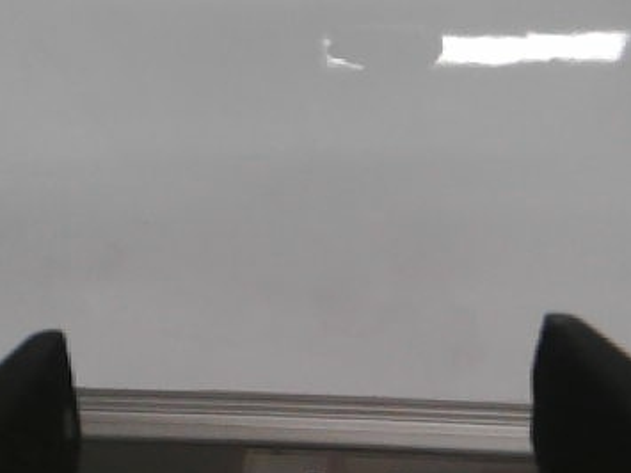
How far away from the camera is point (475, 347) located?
0.317 m

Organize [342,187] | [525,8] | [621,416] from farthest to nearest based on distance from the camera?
[342,187] → [525,8] → [621,416]

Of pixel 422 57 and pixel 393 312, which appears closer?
pixel 422 57

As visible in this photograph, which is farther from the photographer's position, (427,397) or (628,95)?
(427,397)

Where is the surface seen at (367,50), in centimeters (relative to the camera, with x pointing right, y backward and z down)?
(1.8, -29.3, -6.3)

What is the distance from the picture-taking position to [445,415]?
32.3 cm

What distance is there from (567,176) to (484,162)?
0.093 ft

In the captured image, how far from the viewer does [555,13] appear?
28.4 cm

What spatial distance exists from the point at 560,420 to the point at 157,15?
230 millimetres

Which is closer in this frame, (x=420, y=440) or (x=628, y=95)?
(x=628, y=95)

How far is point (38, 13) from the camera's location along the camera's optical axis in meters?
0.301

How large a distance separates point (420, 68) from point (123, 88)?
10.5 cm

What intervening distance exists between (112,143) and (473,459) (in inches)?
6.94

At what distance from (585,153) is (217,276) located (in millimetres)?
136

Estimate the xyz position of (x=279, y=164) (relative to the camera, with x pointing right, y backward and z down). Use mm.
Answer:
(-13, -306, -25)

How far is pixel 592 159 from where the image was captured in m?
0.296

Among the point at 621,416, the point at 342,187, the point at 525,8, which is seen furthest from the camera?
the point at 342,187

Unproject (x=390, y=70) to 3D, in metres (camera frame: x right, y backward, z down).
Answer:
(0.026, -0.294, -0.057)

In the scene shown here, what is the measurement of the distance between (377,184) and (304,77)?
45mm

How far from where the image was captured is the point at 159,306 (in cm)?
32.4

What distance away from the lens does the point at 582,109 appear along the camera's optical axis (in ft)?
0.956

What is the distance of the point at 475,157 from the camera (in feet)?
0.981

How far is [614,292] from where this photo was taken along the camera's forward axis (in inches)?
12.10
